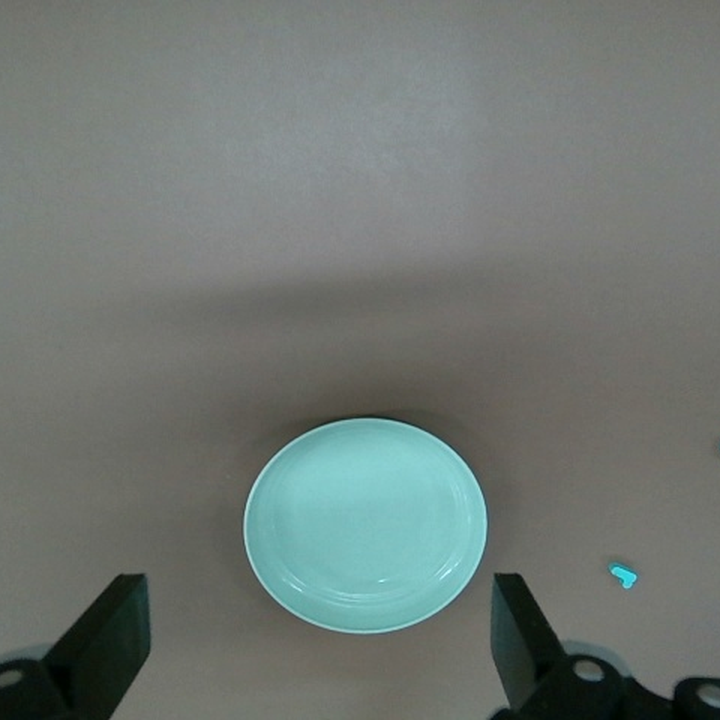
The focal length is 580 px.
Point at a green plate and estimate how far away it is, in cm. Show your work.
Position in the image: (365, 516)
Edge pixels: (245, 525), (485, 525)
Size in the image = 485 - 245 = 240 px
True size ≈ 19.5 cm
Depth = focal length · true size / size in the image = 580 · 19.5 / 240 = 47.1 cm
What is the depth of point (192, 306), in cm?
44.4
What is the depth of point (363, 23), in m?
0.394
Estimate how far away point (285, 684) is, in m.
0.542
